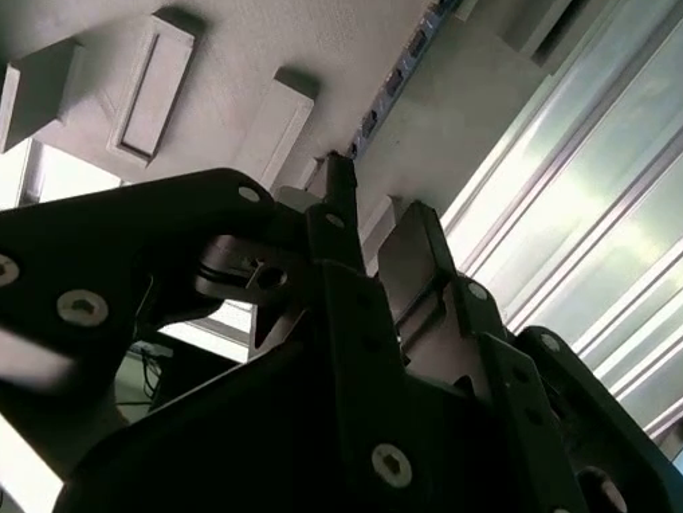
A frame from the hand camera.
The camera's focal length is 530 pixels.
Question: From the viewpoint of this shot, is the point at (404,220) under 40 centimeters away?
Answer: Yes

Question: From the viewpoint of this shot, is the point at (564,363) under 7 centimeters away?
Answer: No

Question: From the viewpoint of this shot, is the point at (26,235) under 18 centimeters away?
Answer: Yes

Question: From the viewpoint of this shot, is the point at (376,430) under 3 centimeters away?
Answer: No

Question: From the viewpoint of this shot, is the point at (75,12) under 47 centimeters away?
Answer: Yes

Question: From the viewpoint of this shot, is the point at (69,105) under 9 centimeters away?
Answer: No

